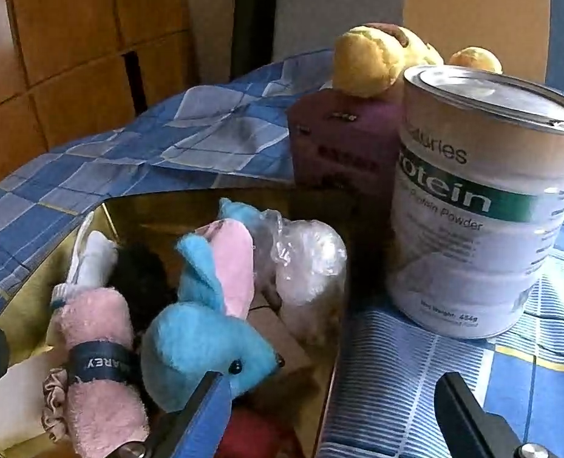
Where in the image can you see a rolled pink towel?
(101, 369)
